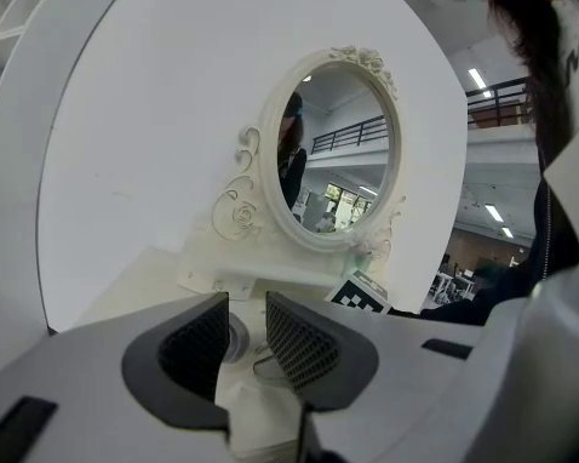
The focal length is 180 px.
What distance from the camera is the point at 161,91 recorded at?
0.324 meters

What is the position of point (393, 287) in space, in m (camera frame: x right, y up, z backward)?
(0.436, -0.242, -0.746)

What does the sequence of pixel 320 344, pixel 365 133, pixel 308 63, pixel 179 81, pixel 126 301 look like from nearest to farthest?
pixel 320 344
pixel 126 301
pixel 179 81
pixel 308 63
pixel 365 133

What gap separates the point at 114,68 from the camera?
9.76 inches

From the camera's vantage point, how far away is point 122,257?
41.9cm

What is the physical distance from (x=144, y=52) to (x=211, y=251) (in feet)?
2.058

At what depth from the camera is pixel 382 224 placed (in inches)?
24.47

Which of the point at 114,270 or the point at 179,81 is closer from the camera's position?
the point at 179,81

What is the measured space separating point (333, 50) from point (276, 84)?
234 mm

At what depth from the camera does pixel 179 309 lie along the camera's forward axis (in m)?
0.080

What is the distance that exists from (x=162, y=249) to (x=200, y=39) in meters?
0.633

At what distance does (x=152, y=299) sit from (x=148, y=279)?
2.75 inches

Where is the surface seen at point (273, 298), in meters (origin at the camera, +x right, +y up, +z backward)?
(-0.009, -0.040, -0.107)

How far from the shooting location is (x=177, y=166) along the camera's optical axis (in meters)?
0.397

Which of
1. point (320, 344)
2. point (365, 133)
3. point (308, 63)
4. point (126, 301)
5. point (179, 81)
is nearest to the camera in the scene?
point (320, 344)

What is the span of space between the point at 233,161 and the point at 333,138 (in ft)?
1.057

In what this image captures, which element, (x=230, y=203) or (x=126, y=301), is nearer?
(x=126, y=301)

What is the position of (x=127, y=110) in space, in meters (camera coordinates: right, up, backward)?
(-0.437, 0.325, -0.310)

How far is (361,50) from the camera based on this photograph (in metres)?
0.416

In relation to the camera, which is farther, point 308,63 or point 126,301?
point 308,63

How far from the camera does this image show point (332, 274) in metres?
0.567

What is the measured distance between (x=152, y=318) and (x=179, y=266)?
349 mm

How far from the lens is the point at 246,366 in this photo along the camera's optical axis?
265 mm
